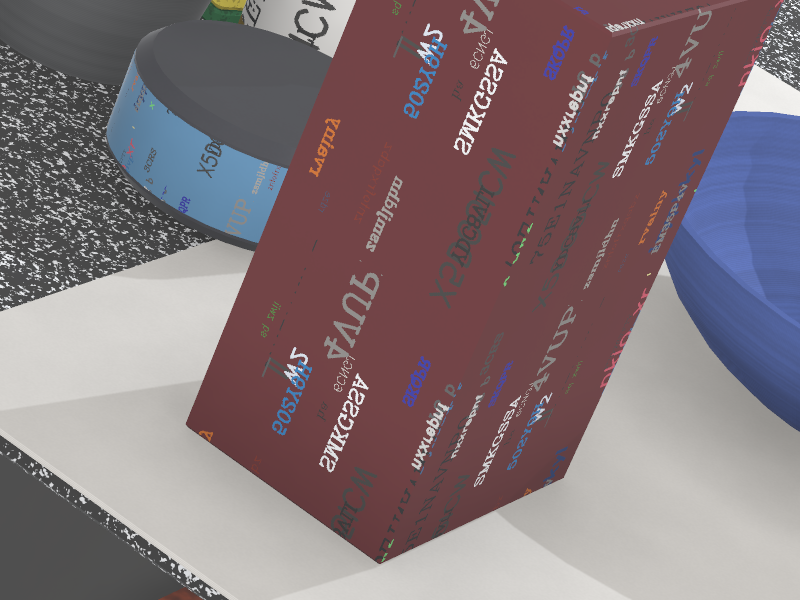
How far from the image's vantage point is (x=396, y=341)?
893 mm

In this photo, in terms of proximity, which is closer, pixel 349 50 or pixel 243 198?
pixel 349 50

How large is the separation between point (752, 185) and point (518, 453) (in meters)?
0.220

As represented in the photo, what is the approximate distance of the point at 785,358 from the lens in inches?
39.88

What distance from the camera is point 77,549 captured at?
85.32 inches

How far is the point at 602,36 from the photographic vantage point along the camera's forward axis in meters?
0.845

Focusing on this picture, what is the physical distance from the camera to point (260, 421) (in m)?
0.921

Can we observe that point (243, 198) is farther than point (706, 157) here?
Yes

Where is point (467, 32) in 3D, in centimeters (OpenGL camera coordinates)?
(1.6, 6.4, -86.5)

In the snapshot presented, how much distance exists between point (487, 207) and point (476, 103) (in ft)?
0.083

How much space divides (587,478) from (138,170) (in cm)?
16.0

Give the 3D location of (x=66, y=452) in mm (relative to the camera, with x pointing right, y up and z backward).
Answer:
(-83, -38, -902)

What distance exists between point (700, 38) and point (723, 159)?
239mm

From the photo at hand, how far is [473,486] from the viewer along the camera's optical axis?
3.060 feet

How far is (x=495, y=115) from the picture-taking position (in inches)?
34.06

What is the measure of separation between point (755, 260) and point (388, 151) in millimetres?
273

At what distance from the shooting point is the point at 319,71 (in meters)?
1.076

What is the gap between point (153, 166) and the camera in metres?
1.032

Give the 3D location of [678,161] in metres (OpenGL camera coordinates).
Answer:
(0.071, 0.035, -0.924)

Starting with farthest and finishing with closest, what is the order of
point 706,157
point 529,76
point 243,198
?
point 243,198 → point 706,157 → point 529,76

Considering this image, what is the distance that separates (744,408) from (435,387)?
0.658 ft

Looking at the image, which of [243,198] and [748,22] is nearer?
[748,22]

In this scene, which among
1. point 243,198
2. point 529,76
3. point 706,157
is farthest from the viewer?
point 243,198
